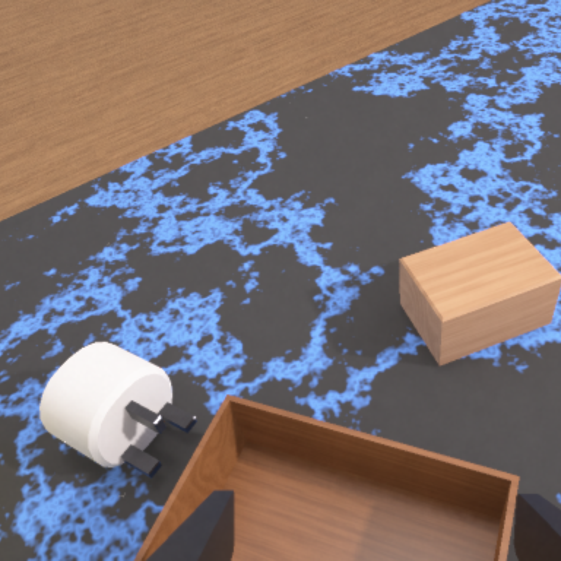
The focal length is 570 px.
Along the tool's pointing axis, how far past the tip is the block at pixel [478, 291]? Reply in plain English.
The approach-axis offset between the TCP and the block at pixel [478, 291] is 13.0 centimeters.

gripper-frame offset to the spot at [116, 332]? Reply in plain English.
The fingertips will meet the spot at [116, 332] after a gripper-frame move of 11.8 centimeters left, 0.5 centimeters up and 17.7 centimeters forward.

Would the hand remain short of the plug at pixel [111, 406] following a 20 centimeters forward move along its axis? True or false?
false

